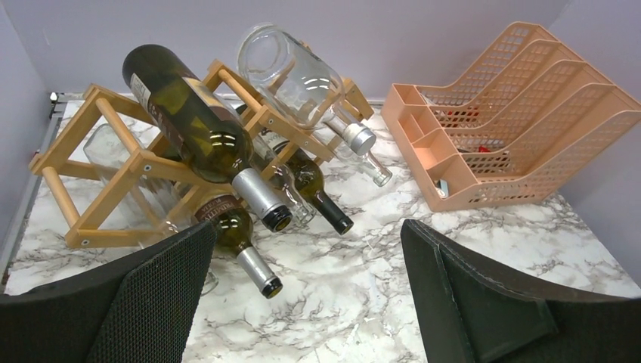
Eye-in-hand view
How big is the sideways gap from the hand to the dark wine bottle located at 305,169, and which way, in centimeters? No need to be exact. left 2cm
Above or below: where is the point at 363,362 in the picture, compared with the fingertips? below
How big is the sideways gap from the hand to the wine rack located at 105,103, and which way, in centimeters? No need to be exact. left 23cm
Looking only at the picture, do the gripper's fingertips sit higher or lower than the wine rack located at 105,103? lower
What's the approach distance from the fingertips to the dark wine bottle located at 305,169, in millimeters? 281mm
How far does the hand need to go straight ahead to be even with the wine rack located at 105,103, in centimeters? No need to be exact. 22cm
